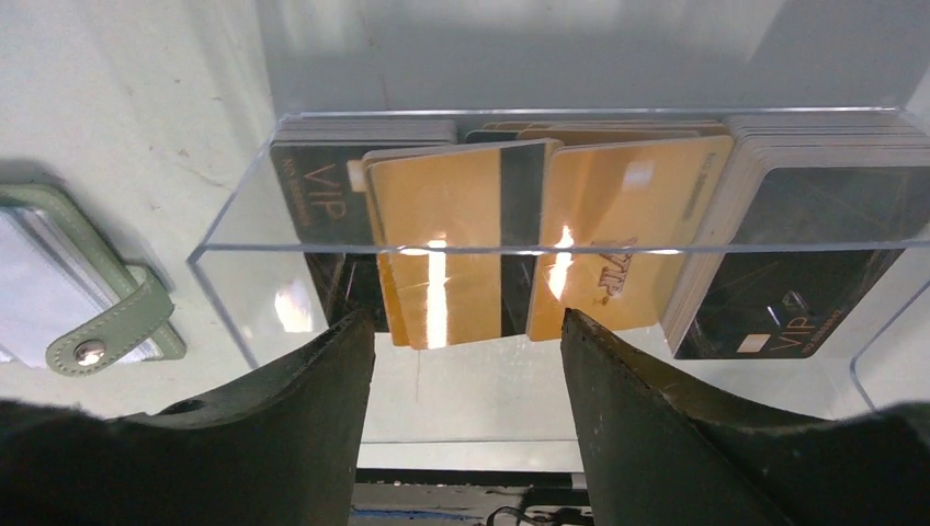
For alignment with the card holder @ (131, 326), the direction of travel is left.
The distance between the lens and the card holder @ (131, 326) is 7 inches.
